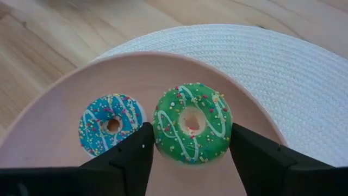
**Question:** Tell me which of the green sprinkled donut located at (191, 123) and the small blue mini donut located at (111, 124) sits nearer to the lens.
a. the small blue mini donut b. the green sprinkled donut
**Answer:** b

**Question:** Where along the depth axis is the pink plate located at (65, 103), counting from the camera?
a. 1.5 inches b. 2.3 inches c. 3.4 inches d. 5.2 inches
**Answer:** d

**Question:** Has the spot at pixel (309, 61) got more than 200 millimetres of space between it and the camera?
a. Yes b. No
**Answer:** b

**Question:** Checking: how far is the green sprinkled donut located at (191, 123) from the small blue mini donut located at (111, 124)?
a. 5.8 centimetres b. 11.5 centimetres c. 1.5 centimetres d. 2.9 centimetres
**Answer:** a

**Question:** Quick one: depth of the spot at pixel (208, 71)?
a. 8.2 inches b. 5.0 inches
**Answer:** b

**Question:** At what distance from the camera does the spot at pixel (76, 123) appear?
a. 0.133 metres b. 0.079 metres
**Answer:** a

